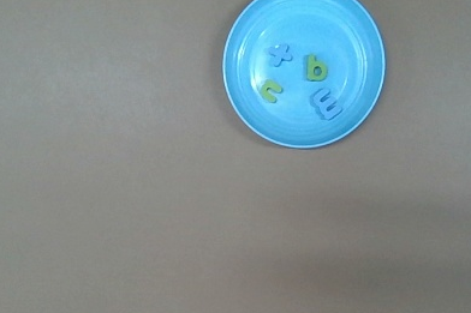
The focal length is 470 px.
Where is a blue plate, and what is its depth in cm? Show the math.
Pixel: (303, 66)
Endpoints: (246, 123), (362, 7)
Size in the image = √((362 - 246)² + (123 - 7)²) = 164 px
Real size ≈ 19.9 cm
Distance from the camera = focal length · real size / size in the image = 470 · 19.9 / 164 = 57.0 cm
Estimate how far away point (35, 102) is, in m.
0.60
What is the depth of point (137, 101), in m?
0.60
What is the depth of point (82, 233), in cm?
63.0
